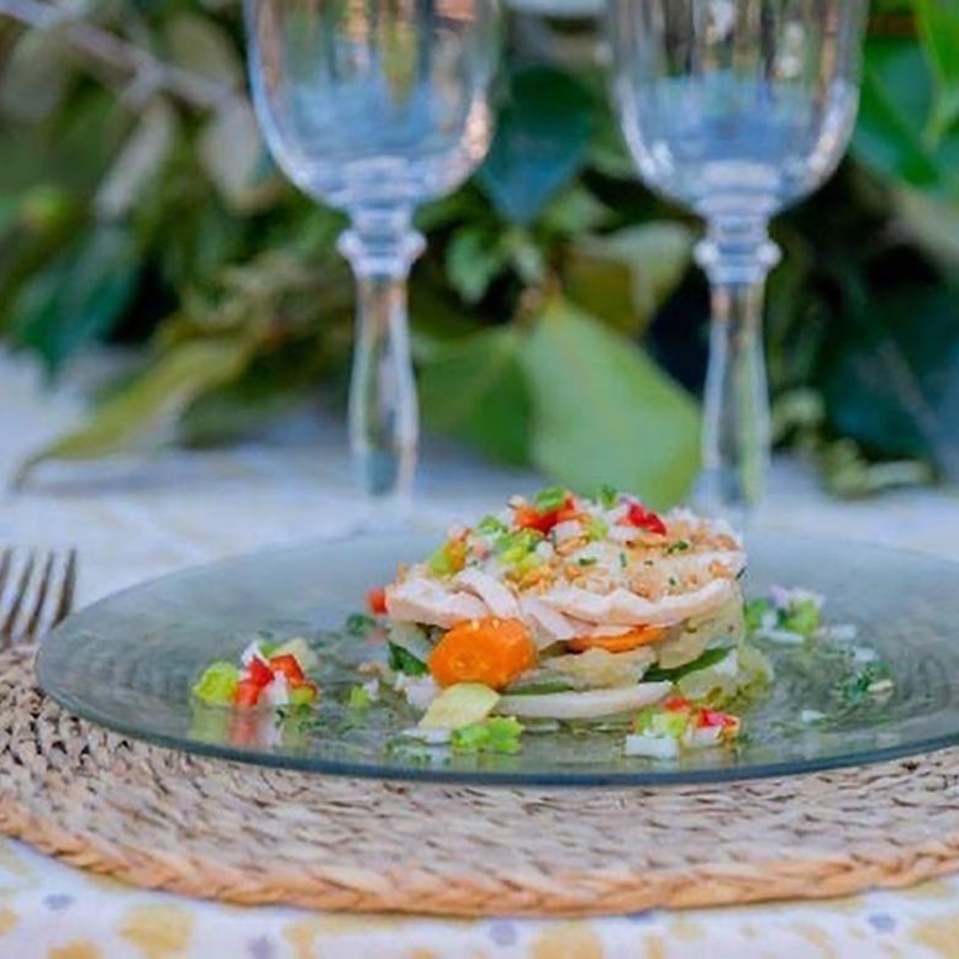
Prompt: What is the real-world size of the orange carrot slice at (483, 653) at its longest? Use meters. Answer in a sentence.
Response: It's 0.031 meters long.

